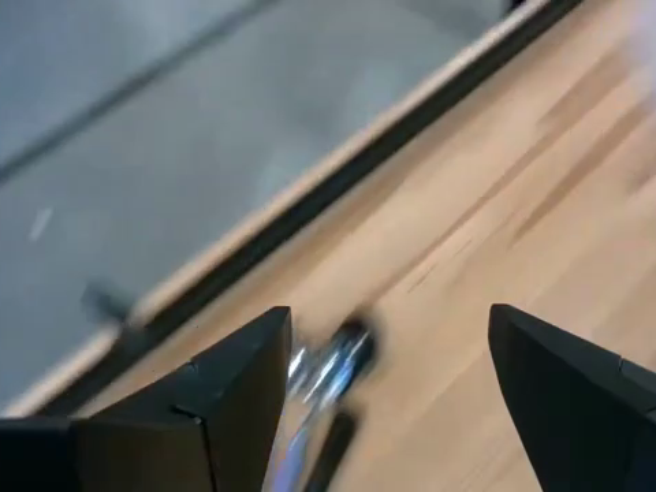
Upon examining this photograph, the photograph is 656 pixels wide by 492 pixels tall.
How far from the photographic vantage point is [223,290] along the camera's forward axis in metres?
0.391

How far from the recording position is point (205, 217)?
4.815 ft

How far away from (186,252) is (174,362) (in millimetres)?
1108

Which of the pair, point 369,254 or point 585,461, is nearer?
point 585,461

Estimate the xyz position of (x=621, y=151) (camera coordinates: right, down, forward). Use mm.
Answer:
(276, -90, 398)

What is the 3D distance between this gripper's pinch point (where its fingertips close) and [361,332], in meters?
0.258

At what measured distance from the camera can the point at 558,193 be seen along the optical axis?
39.0 centimetres

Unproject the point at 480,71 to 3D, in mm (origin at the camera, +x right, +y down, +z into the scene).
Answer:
(157, -179, 445)

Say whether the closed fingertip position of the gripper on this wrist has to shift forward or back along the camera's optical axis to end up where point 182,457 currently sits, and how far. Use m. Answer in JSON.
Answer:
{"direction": "back", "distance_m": 0.056}

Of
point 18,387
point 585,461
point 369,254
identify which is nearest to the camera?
point 585,461

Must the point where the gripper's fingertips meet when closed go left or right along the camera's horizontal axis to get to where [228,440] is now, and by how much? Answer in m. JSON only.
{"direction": "left", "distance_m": 0.031}

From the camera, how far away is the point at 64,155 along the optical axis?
1642 mm

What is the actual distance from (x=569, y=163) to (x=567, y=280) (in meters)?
0.118

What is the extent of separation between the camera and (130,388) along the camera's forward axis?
366 mm

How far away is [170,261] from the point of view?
1.422 m

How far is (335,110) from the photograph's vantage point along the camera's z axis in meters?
1.578

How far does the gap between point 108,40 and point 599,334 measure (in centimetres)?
209.3

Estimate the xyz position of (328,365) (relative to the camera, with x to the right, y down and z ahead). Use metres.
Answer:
(0.001, 0.095, 0.350)

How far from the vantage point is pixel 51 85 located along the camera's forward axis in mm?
1793

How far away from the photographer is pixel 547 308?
350 mm

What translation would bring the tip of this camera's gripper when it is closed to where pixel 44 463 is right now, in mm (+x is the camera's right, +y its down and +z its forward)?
(-39, -2, -72)

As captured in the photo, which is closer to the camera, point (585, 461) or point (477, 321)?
point (585, 461)

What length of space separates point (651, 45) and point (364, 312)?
0.412m

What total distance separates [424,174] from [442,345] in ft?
0.528

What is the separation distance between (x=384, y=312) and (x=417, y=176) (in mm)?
135

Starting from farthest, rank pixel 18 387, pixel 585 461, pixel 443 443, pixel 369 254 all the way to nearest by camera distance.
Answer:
pixel 18 387
pixel 369 254
pixel 443 443
pixel 585 461

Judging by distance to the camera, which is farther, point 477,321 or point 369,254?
point 369,254
